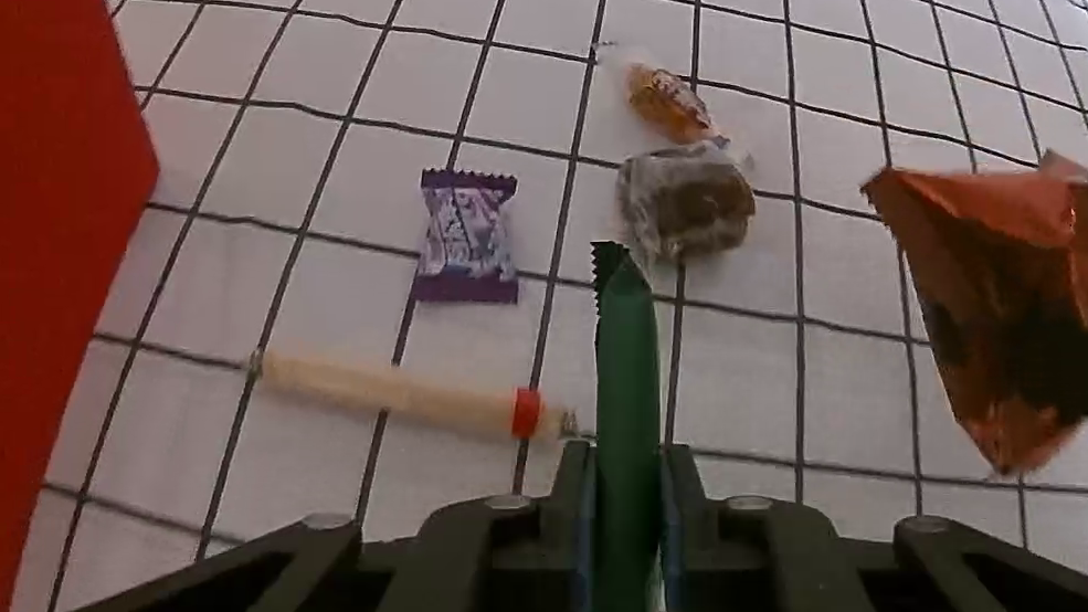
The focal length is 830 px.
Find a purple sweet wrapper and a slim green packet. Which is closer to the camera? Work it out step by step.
Purple sweet wrapper: pixel (469, 236), depth: about 23.5 cm
Slim green packet: pixel (626, 413), depth: about 12.6 cm
Comparison: 12.6 < 23.5
Closer: slim green packet
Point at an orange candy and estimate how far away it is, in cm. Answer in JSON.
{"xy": [663, 98], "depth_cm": 27.4}
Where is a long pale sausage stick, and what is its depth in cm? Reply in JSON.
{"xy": [403, 391], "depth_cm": 21.0}
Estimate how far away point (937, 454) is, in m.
0.233
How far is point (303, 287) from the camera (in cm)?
22.5
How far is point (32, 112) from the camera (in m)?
0.157
